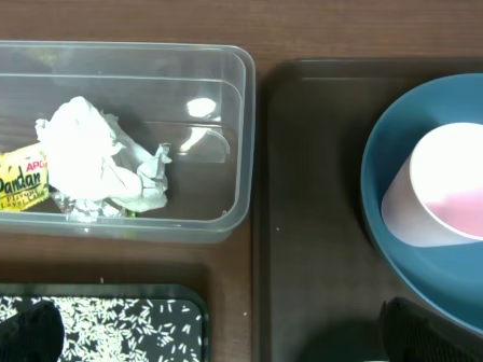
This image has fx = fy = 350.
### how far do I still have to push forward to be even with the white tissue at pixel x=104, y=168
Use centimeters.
Roughly 16.4cm.

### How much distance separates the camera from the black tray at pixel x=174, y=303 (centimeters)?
Roughly 28.1cm.

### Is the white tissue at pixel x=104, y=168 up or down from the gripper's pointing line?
Down.

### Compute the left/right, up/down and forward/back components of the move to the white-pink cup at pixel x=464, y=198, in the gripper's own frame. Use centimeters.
Right by 18.5cm, then down by 4.5cm, then forward by 16.2cm.

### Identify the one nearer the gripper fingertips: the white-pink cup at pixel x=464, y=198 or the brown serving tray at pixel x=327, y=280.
The brown serving tray.

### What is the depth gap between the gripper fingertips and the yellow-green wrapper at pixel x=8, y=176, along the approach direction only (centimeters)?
Roughly 21.2cm.

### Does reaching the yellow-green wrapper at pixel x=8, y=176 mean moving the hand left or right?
Left.

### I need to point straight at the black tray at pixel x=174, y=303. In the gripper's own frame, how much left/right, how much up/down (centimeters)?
Left by 3.5cm, then down by 13.0cm.

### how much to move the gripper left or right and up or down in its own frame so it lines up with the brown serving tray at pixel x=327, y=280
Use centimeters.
Right by 8.8cm, then down by 11.3cm.

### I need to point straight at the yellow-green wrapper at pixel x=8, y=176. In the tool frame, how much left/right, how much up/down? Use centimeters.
Left by 18.6cm, then down by 4.9cm.

